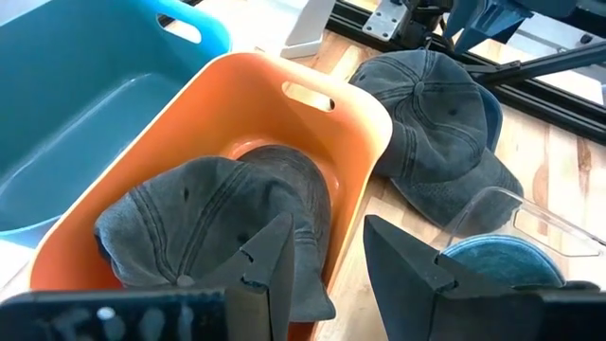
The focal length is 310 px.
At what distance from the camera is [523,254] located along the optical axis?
229mm

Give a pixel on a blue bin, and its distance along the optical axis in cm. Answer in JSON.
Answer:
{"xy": [85, 95], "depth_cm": 38.0}

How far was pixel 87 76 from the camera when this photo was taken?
37.2 centimetres

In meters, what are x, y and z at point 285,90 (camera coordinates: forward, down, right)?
(0.339, -0.092, -0.022)

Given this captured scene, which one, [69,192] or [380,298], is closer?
[380,298]

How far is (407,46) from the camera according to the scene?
52.5cm

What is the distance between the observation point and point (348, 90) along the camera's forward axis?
0.303m

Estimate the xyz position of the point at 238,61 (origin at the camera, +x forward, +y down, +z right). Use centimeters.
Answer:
(31.2, -11.5, -6.9)

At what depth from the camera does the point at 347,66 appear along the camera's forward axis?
54.4 cm

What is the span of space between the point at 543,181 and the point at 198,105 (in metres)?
0.502

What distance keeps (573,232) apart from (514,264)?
10.85 inches

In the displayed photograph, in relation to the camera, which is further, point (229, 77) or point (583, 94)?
point (583, 94)

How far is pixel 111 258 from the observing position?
0.205m

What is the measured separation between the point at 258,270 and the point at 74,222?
20.8 centimetres

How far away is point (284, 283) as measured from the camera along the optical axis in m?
0.079

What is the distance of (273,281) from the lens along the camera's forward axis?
6.4 centimetres

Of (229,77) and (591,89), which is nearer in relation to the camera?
(229,77)

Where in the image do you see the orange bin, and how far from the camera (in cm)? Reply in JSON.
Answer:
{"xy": [350, 104], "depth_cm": 31.3}

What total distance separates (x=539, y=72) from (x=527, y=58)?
19.9 centimetres
